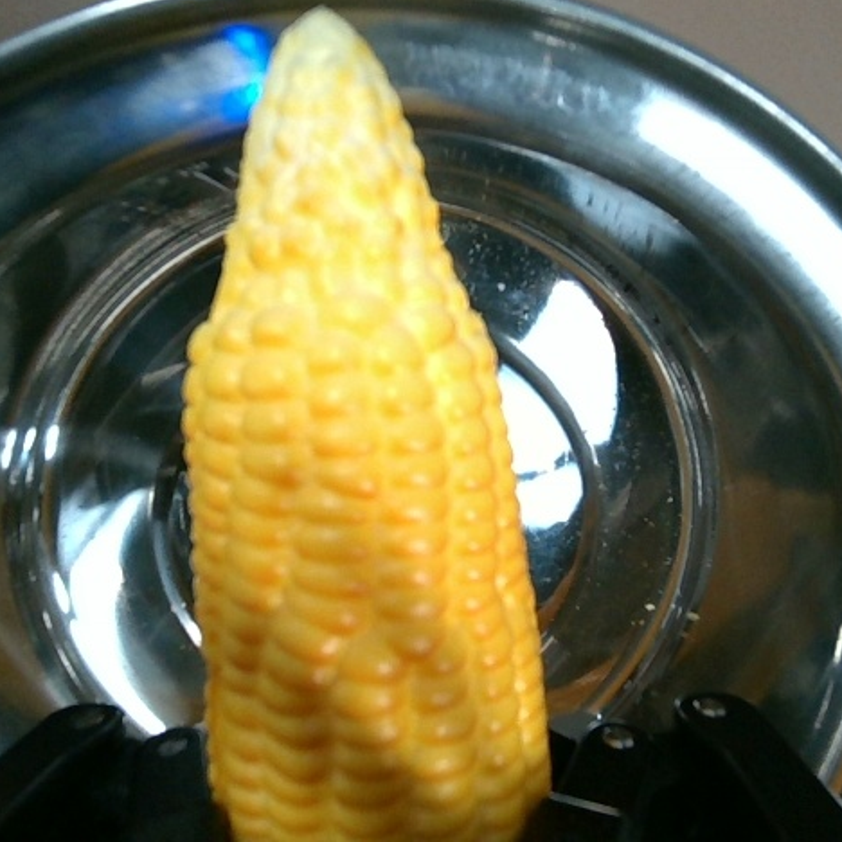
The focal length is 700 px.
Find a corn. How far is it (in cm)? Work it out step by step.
Position in the image: (355, 519)
Edges: (183, 443), (504, 418)
Span in pixels = √((504 − 183)² + (443 − 418)²) = 322 px
Real span ≈ 4.4 cm
Depth = focal length × real span ÷ span in pixels = 700 × 4.4 ÷ 322 = 9.6 cm
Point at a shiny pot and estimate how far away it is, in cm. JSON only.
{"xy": [778, 339], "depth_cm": 13.5}
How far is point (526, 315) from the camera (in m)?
0.186
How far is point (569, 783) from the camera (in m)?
0.100
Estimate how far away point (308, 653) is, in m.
0.088
